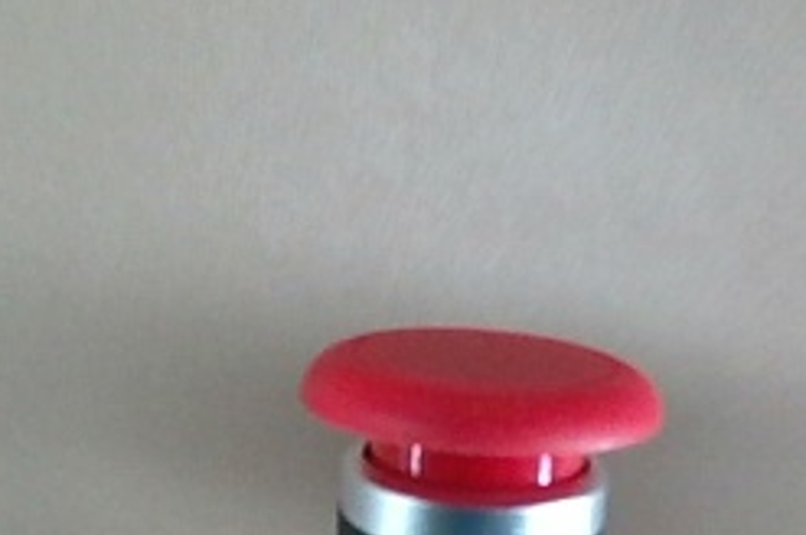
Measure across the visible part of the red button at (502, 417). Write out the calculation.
Real size ≈ 3.9 cm
Edges: (307, 405), (658, 427)
Size in pixels = √((658 − 307)² + (427 − 405)²) = 352 px
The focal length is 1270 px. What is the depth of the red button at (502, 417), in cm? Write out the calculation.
Depth = focal length × real size / size in pixels = 1270 × 3.9 / 352 = 14.1 cm
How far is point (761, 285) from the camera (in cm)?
25.6
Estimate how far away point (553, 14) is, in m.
0.251
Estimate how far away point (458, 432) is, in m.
0.132
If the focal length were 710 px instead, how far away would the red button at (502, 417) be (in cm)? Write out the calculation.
Depth = focal length × real size / size in pixels = 710 × 3.9 / 352 = 7.9 cm
